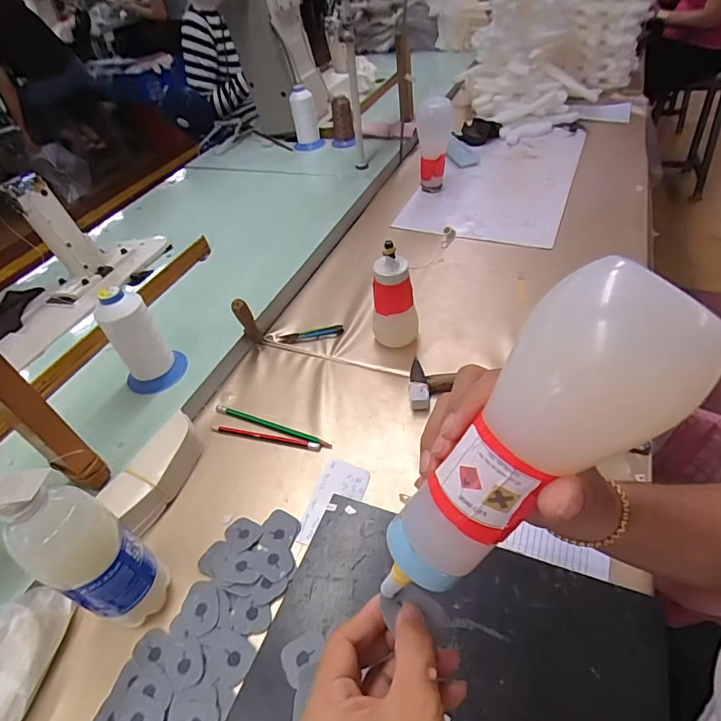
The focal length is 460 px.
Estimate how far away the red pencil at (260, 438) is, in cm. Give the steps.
Edges: (214, 427), (320, 448)
Physical size across the line of sight ≈ 13.3 cm
Apparent size = sqrt((320 - 214)^2 + (448 - 427)^2) = 108 px
Distance from the camera = focal length * physical size / apparent size = 460 * 13.3 / 108 = 56.6 cm
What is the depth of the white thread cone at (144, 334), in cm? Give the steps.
Edges: (99, 293), (170, 387)
Physical size across the line of sight ≈ 15.1 cm
Apparent size = sqrt((170 - 99)^2 + (387 - 293)^2) = 118 px
Distance from the camera = focal length * physical size / apparent size = 460 * 15.1 / 118 = 58.9 cm
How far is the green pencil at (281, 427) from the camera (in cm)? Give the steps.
Edges: (216, 407), (331, 446)
Physical size across the line of sight ≈ 15.3 cm
Apparent size = sqrt((331 - 216)^2 + (446 - 407)^2) = 121 px
Distance from the camera = focal length * physical size / apparent size = 460 * 15.3 / 121 = 58.2 cm
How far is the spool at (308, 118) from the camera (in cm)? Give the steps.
Edges: (297, 85), (310, 151)
Physical size across the line of sight ≈ 16.5 cm
Apparent size = sqrt((310 - 297)^2 + (151 - 85)^2) = 67 px
Distance from the camera = focal length * physical size / apparent size = 460 * 16.5 / 67 = 113.3 cm
